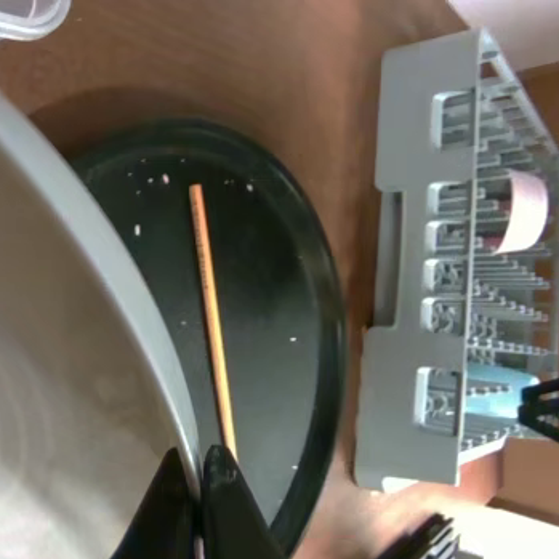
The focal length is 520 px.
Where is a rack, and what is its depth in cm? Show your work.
Position in the image: (466, 309)
Endpoints: (451, 483), (482, 31)
Apparent size = sqrt((482 - 451)**2 + (483 - 31)**2) = 453 px
Actual size ~ 45.3 cm
Distance from the camera = focal length * actual size / apparent size = 520 * 45.3 / 453 = 52.0 cm
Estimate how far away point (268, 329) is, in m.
0.433
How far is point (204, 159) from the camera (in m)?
0.371
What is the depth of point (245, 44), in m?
0.412
